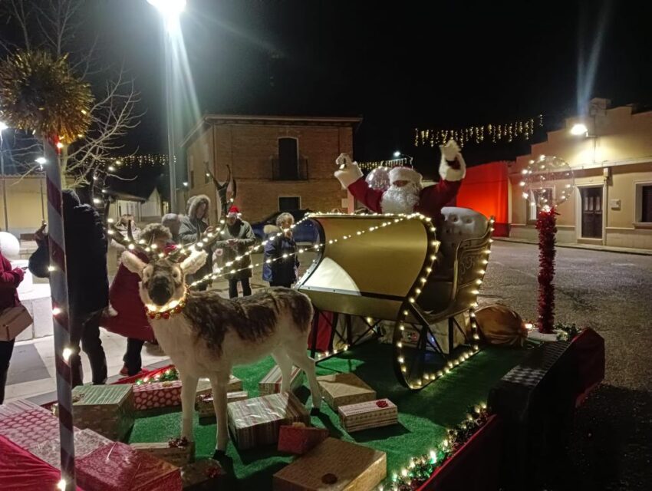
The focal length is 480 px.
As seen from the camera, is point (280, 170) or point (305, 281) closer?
point (305, 281)

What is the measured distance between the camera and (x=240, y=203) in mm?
24016

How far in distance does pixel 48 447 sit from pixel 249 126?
22.2m

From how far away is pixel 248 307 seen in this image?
3500 mm

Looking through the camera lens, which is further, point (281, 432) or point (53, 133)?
point (281, 432)

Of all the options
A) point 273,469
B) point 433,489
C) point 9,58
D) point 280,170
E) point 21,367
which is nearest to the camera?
point 9,58

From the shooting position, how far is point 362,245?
5.23 m

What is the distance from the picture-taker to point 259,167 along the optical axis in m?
24.0

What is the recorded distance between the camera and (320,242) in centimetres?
564

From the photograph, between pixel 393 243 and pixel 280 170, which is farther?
pixel 280 170

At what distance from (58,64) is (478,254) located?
4.49 m

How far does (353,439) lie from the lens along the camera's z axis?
372 cm

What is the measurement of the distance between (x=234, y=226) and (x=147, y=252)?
3999 millimetres

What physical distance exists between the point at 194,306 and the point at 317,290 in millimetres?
2142

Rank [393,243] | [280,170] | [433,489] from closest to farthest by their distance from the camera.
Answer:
[433,489] < [393,243] < [280,170]

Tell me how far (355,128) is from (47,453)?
24.1 meters

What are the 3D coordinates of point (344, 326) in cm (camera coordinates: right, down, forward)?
(23, 102, 611)

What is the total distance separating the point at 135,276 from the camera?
5.40 m

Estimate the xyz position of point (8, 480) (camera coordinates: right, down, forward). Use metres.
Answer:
(-1.44, 1.07, 2.20)

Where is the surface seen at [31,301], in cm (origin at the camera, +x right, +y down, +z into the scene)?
(-427, 82, 700)

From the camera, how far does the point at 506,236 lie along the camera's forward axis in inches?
1012

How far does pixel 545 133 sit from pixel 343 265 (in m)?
22.6

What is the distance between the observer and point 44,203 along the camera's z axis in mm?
25547
